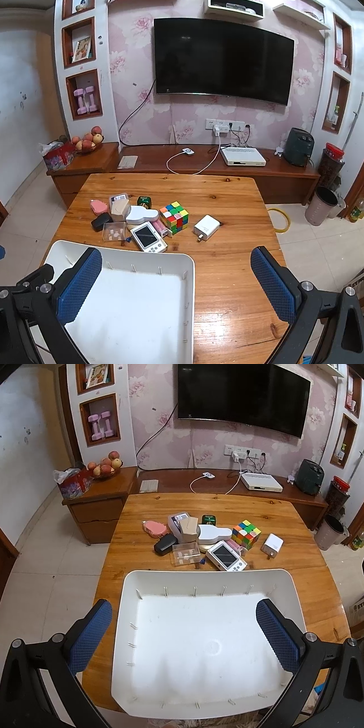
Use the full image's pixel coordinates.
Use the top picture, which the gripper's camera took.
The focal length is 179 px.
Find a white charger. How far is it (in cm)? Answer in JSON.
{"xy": [206, 225], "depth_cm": 44.5}
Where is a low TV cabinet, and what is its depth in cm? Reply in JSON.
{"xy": [275, 172], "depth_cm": 118.9}
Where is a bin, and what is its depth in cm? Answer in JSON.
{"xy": [322, 206], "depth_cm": 109.6}
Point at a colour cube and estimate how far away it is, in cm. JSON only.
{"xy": [175, 217], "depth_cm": 43.0}
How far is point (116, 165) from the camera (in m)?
1.255
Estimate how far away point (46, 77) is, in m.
1.633
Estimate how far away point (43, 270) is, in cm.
12.5
